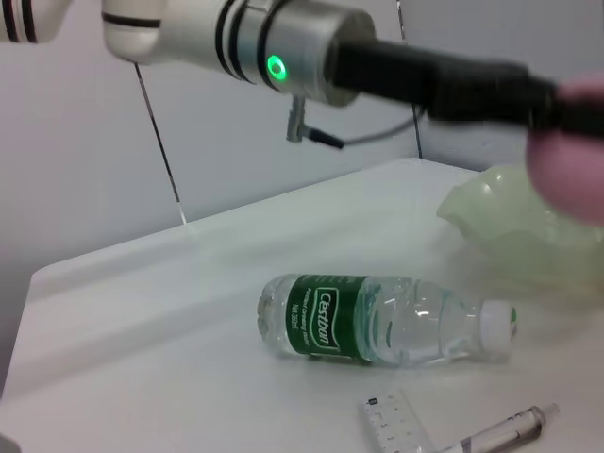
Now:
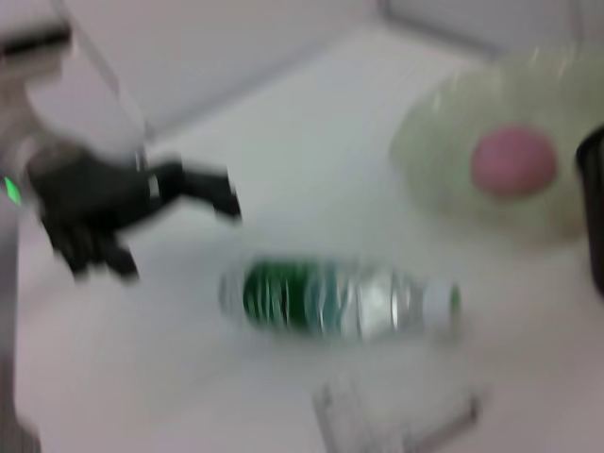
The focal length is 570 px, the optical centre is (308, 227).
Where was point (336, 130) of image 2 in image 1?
[371, 225]
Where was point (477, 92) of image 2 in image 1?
[516, 190]
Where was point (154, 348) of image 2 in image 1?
[171, 365]
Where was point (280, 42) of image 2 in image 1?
[320, 163]
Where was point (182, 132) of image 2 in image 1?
[215, 222]
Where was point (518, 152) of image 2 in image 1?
[565, 223]
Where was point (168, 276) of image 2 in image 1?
[192, 314]
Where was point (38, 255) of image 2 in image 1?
[50, 296]
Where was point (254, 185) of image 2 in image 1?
[287, 256]
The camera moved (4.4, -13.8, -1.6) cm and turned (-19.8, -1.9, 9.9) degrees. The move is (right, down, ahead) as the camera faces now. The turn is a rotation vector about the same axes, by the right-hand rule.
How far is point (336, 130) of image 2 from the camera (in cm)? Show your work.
In image 1: (371, 225)
Lens distortion: small
With the camera's turn undone = (371, 225) rotated by (19.8, 1.9, -9.9) degrees = (376, 6)
Shift in y = 6 − 130 = -124 px
Pixels from centre = 6 − 227 = -221 px
Depth = (focal length × move down − pixels from centre × move ahead) / shift = (570 × (-13.8) − (-221) × (-1.6)) / (-124) = (-7866 − 353.6) / (-124) = -8219.6 / (-124) = 66.3 cm
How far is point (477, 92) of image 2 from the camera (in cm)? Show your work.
In image 1: (516, 190)
Lens distortion: small
With the camera's turn undone = (516, 190) rotated by (19.8, 1.9, -9.9) degrees = (531, -65)
Shift in y = -65 − 92 = -157 px
Pixels from centre = -65 − 227 = -292 px
Depth = (focal length × move down − pixels from centre × move ahead) / shift = (570 × (-13.8) − (-292) × (-1.6)) / (-157) = (-7866 − 467.2) / (-157) = -8333.2 / (-157) = 53.1 cm
